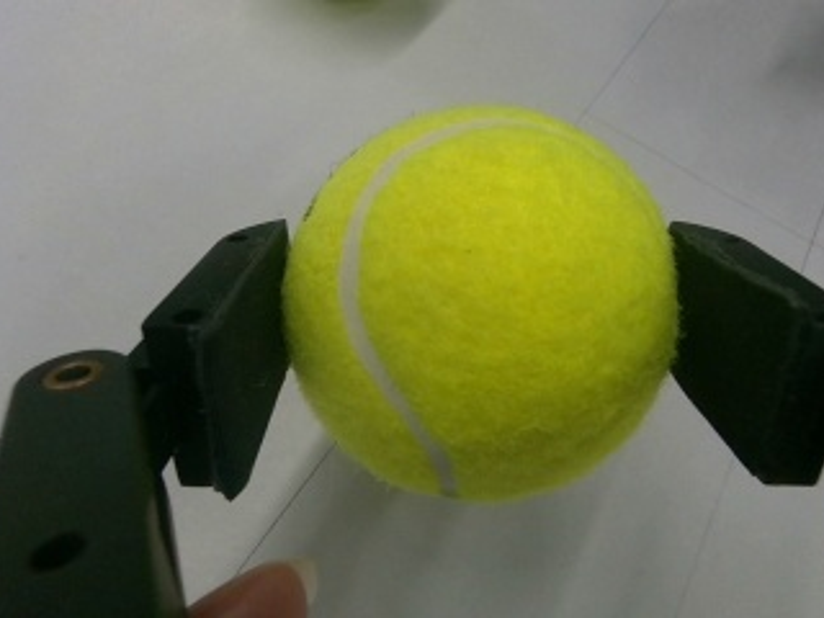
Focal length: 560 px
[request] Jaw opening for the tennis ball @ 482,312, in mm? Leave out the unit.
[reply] 66
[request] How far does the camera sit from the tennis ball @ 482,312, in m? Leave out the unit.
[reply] 0.080
